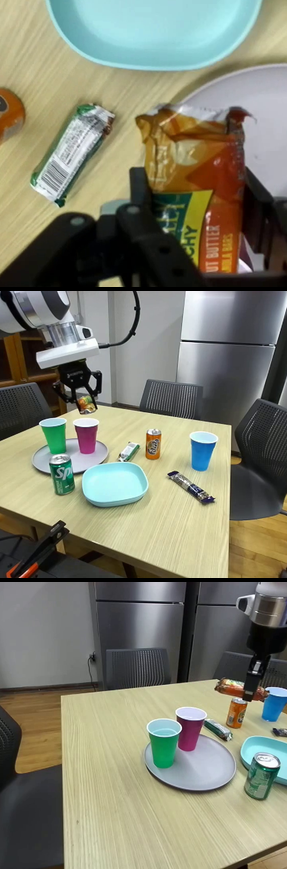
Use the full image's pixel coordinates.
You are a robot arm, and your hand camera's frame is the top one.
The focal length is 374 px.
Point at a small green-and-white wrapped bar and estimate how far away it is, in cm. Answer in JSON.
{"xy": [70, 155], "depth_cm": 38.8}
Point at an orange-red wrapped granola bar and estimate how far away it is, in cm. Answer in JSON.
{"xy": [200, 164], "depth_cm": 14.2}
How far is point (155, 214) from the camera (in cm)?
14.7
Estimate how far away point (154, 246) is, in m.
0.100
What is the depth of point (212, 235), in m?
0.148
